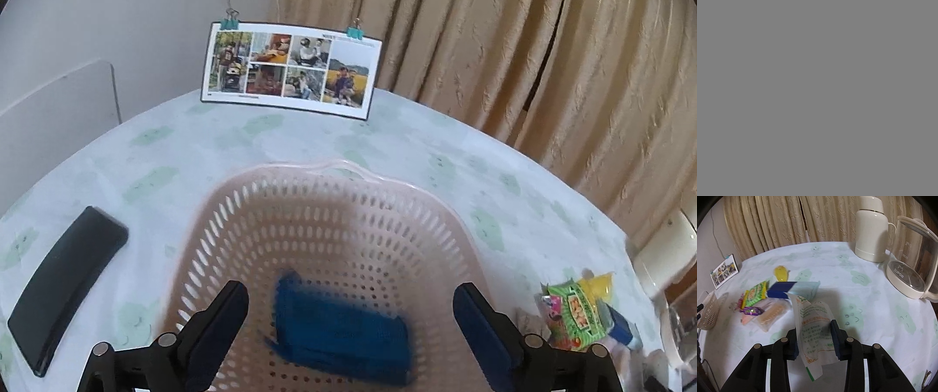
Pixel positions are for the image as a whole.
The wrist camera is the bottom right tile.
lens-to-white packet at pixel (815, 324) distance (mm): 110
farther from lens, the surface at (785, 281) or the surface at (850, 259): surface at (850, 259)
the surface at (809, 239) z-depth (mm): 759
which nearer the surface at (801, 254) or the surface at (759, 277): surface at (759, 277)
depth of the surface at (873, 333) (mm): 119
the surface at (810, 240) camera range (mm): 762
